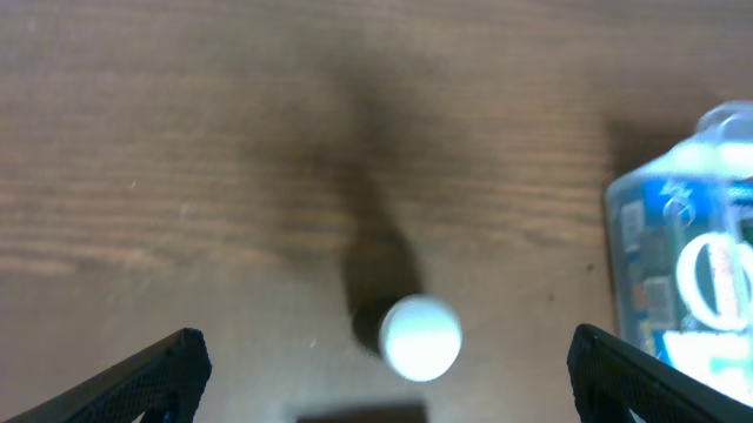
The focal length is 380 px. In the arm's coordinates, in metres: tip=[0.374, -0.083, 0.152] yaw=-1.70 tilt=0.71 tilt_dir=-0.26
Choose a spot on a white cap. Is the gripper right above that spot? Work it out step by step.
White cap: at (419, 329)
Spot straight below the gripper: (348, 323)
Error right in the image ≈ 0.023 m
Error up in the image ≈ 0.001 m
Image right, in the arm's axes = (cos(yaw), sin(yaw)) = (cos(-1.70), sin(-1.70)) = (-0.129, -0.992)
Image up, in the arm's axes = (-sin(yaw), cos(yaw)) = (0.992, -0.129)
Move = error right × image right + error up × image up = 0.023 × (-0.129, -0.992) + 0.001 × (0.992, -0.129) = (-0.002, -0.023) m
Target = tip + move = (0.374, -0.083) + (-0.002, -0.023) = (0.372, -0.106) m
Distance to move = √((-0.002)² + (-0.023)²) = 0.023 m
Lined up (within 0.02 m)? 0.023 ≥ 0.02, so no
